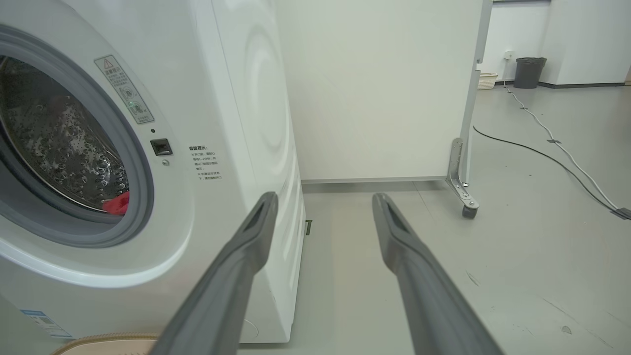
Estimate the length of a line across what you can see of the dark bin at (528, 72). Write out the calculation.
Actual size ≈ 22.7 cm
Edge pixels: (515, 70), (540, 74)
Apparent size = √((540 - 515)² + (74 - 70)²) = 25 px
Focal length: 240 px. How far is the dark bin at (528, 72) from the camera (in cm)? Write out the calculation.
Distance = focal length × actual size / apparent size = 240 × 22.7 / 25 = 217.9 cm
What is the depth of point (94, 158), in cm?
56.5
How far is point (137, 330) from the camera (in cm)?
46.4
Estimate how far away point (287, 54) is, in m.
0.723
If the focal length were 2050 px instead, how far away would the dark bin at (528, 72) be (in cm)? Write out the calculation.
Distance = focal length × actual size / apparent size = 2050 × 22.7 / 25 = 1861.4 cm
